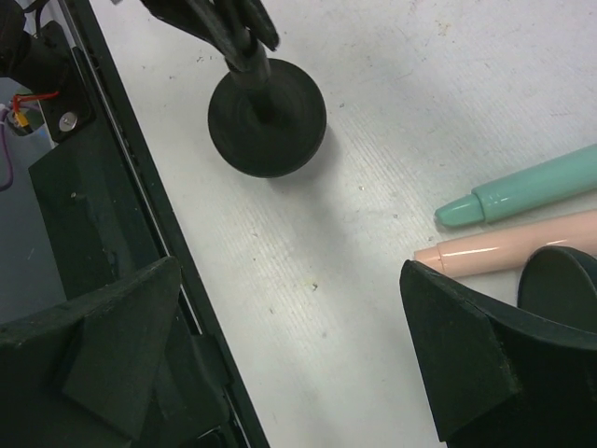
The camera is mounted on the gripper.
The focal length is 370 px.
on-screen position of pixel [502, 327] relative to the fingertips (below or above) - below
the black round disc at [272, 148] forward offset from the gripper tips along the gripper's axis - 18 centimetres
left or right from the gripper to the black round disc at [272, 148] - left
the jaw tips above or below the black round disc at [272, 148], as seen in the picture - below
